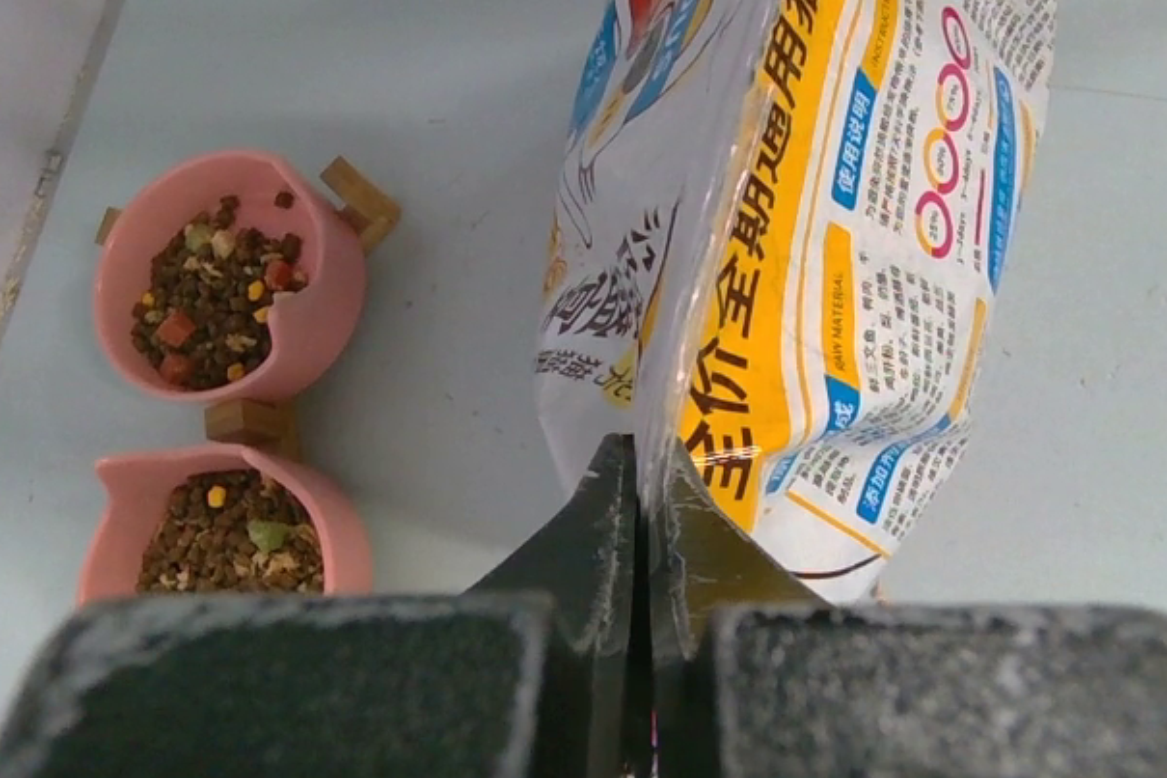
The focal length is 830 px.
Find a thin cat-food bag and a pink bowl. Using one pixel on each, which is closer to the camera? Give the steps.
Thin cat-food bag: at (811, 95), depth ≈ 18.8 cm
Pink bowl: at (311, 317), depth ≈ 38.7 cm
Depths: 18.8 < 38.7
Closer to the camera: thin cat-food bag
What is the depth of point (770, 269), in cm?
17.8
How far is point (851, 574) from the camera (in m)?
0.23
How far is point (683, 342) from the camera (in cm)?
14.2
